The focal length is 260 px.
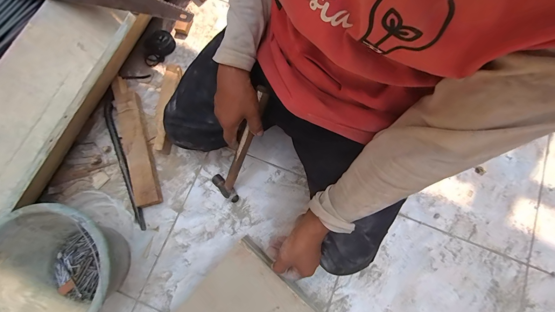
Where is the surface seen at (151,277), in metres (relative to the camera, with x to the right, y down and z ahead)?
(-0.286, 0.277, 0.597)

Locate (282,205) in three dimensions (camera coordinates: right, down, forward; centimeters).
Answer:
(1.1, 12.0, 63.8)

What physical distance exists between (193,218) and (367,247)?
0.396m

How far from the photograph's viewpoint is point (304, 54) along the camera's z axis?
0.334 m

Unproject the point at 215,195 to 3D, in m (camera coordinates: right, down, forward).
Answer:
(-0.151, 0.096, 0.641)

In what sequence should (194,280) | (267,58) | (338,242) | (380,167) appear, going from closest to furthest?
(380,167), (267,58), (338,242), (194,280)

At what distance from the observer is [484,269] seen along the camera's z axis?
600 mm

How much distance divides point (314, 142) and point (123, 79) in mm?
542

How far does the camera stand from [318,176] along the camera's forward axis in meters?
0.496

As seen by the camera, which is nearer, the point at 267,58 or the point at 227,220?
the point at 267,58

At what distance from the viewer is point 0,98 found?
58.3cm

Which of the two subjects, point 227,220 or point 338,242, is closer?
point 338,242

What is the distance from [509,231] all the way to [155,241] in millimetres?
839

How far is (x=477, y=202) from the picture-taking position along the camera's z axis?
636 millimetres

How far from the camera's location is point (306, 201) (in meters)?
0.636

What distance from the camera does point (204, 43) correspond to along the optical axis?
0.740 metres

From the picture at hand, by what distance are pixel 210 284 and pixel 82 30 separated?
0.654 metres

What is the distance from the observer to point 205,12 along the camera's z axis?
759mm

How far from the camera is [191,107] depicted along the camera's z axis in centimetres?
51.3

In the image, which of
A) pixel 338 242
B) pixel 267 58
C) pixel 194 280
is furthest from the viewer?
pixel 194 280

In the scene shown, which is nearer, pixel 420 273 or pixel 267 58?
pixel 267 58

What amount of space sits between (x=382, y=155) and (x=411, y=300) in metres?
0.424

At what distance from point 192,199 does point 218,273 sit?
18.8cm
